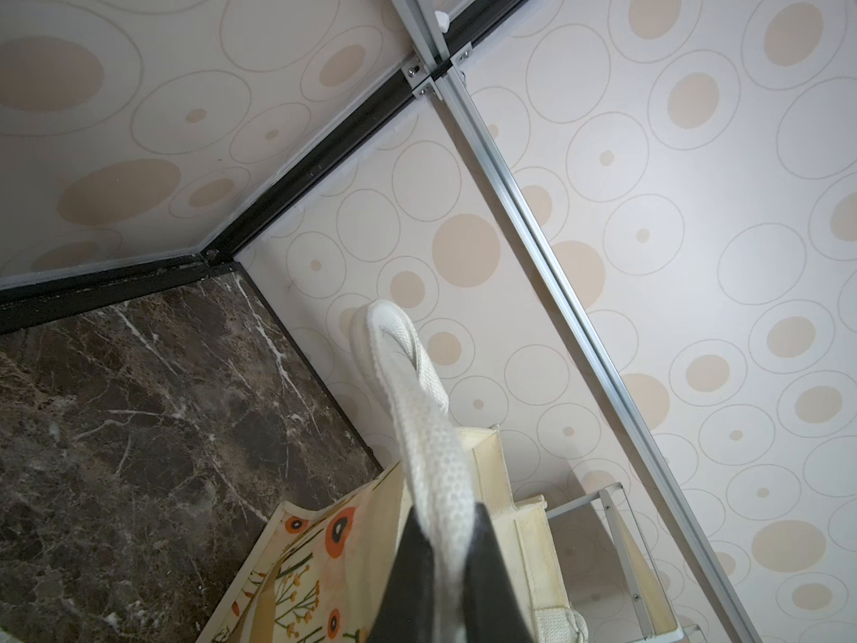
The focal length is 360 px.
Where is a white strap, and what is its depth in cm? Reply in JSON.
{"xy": [446, 496], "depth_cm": 7.8}
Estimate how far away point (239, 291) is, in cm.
55.5
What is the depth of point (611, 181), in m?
0.493
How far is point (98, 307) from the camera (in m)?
0.376
